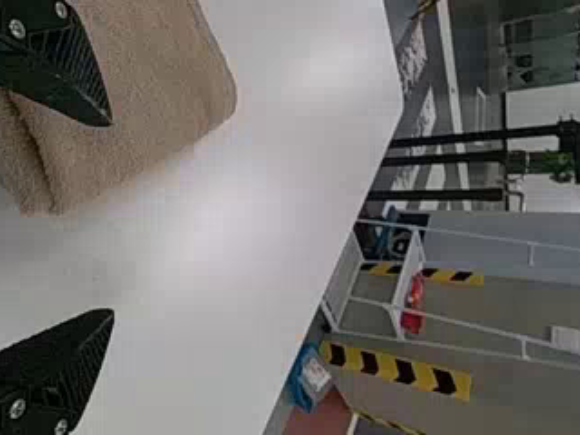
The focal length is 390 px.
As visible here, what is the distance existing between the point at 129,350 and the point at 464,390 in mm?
2029

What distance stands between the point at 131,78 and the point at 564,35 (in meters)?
7.892

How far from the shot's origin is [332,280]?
7.513 ft

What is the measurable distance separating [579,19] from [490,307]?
6116mm

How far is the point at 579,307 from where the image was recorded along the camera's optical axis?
202.1 cm

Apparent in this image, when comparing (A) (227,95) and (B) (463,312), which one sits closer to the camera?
(A) (227,95)

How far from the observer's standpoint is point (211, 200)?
0.365 metres

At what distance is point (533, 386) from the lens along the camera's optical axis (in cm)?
182.9

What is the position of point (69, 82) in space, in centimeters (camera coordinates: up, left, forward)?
(4.9, 8.0, 13.8)

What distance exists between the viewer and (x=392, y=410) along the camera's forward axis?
246.8cm

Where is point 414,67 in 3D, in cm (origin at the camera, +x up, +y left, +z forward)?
(149.7, -123.5, 399.7)

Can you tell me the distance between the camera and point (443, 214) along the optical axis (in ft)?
9.002

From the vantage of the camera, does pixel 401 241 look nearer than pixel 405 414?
No

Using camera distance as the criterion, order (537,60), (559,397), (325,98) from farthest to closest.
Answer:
(537,60), (559,397), (325,98)

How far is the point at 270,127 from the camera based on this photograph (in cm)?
44.5

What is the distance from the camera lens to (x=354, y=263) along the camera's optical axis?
2530mm

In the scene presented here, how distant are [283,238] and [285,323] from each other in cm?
10.5

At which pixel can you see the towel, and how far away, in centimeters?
(147, 89), 27.2 centimeters
